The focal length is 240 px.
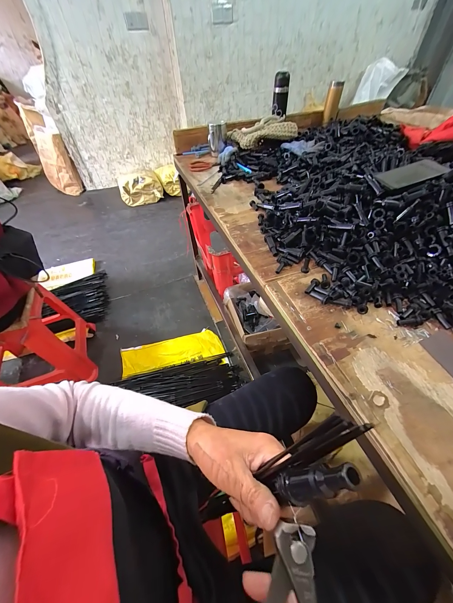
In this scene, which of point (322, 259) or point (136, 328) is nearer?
point (322, 259)

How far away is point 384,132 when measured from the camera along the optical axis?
806 mm

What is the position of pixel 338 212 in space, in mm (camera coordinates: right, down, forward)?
(259, -207, 547)

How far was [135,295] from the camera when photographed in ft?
4.85

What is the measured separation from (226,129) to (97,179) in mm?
1912

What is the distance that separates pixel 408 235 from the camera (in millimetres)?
509

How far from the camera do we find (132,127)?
86.69 inches

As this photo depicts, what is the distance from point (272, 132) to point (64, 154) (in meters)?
2.10

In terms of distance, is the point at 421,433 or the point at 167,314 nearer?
the point at 421,433

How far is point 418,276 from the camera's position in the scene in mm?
448

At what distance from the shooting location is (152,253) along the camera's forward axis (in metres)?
1.76

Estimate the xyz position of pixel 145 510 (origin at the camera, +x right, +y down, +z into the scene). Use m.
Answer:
(-0.125, 0.322, 0.361)

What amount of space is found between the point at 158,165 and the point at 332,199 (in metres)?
2.40

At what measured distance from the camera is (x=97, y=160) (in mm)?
2283

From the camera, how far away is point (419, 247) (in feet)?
1.56

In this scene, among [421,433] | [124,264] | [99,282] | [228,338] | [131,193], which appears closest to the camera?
[421,433]

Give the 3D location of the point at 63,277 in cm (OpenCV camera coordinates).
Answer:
(-109.9, -15.9, 158.4)

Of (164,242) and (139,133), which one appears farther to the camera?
(139,133)

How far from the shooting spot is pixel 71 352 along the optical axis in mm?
1052

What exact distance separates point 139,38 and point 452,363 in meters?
2.84

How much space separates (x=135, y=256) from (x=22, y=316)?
3.243ft

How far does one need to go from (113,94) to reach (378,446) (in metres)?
2.75

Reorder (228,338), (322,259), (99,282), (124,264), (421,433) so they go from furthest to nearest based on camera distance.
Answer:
(124,264), (99,282), (228,338), (322,259), (421,433)
